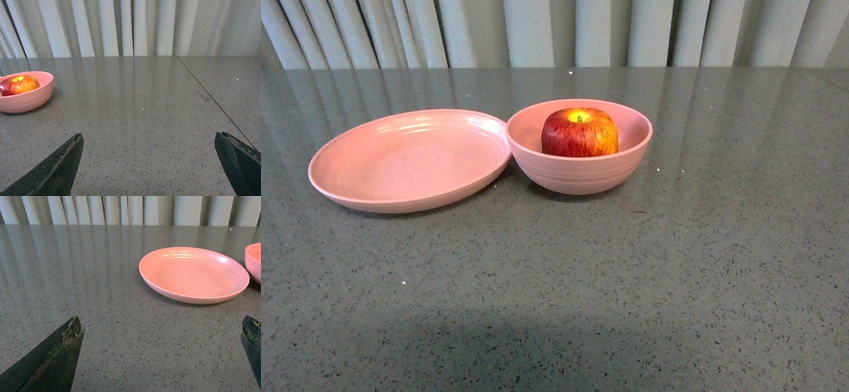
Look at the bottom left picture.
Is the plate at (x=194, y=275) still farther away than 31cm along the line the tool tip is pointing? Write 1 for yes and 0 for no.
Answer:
0
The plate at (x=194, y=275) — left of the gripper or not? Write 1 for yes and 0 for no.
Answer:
0
